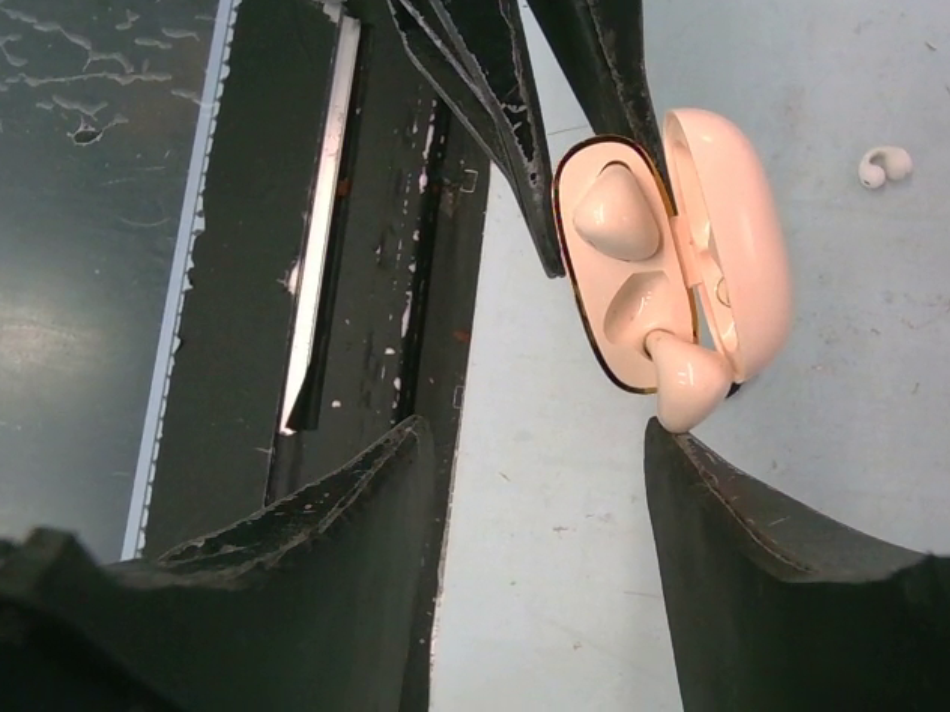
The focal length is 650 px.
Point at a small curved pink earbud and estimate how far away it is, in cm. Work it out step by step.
Location: (695, 374)
Opposite edges: (685, 341), (699, 422)
Span in pixels = sqrt((699 - 685)^2 + (422 - 341)^2) = 82 px
True span: about 1.6 cm
Distance from the camera = focal length * true span / span in pixels = 650 * 1.6 / 82 = 12.7 cm
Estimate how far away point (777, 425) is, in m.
0.34
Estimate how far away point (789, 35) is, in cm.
37.3
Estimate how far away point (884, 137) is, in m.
0.37
